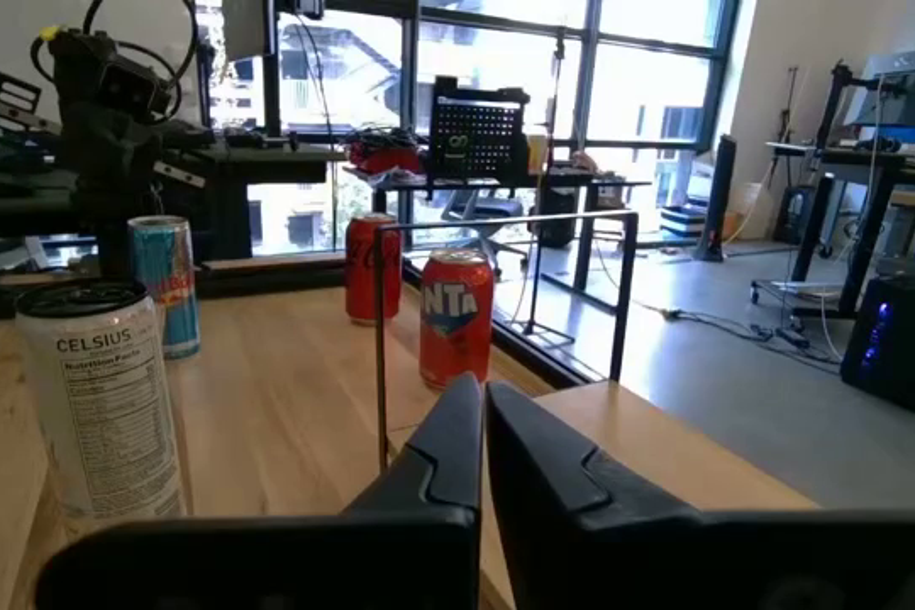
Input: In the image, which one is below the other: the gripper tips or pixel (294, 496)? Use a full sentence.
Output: Pixel (294, 496) appears below the gripper tips in the image.
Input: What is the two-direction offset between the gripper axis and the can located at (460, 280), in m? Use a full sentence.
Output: To line the gripper up with the can located at (460, 280) in its own frame, it should move 0.004 metres right and 0.089 metres down.
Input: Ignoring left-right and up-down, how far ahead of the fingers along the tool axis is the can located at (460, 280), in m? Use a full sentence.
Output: Along the tool axis, the can located at (460, 280) sits beyond the tool tip by 0.352 metres.
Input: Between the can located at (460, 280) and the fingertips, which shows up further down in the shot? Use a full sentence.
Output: The fingertips are further down in the shot.
